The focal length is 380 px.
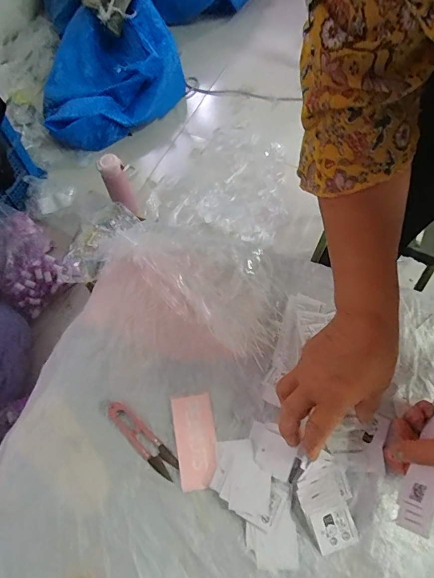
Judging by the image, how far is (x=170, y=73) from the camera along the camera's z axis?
132.6cm

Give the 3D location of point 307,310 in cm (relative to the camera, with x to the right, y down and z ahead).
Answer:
(11.4, 2.7, 47.6)

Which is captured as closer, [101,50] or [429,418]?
[429,418]

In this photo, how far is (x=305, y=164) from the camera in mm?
357

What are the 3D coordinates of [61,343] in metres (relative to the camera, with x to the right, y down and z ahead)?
(-0.195, 0.069, 0.476)

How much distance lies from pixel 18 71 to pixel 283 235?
1213 millimetres

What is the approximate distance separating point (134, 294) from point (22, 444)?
20.5 cm

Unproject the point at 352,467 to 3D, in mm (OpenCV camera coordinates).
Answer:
(144, 189, 401)

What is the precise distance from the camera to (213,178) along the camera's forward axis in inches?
47.72

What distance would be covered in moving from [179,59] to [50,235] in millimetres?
810

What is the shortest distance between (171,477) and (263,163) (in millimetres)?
1044

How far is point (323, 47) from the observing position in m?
0.265

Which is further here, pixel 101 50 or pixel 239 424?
pixel 101 50

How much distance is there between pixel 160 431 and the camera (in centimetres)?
42.0

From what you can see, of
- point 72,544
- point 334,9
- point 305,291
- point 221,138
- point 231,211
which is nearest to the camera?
point 334,9

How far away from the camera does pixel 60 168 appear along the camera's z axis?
121.3cm

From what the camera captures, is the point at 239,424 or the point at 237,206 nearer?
the point at 239,424

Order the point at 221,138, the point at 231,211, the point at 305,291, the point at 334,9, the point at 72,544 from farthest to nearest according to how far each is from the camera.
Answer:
the point at 221,138 → the point at 231,211 → the point at 305,291 → the point at 72,544 → the point at 334,9

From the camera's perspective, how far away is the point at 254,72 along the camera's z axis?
1460mm

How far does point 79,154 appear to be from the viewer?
1.298 meters

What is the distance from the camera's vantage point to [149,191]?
1.215 m

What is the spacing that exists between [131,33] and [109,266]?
3.796 ft

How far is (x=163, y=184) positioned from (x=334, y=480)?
102.1 cm
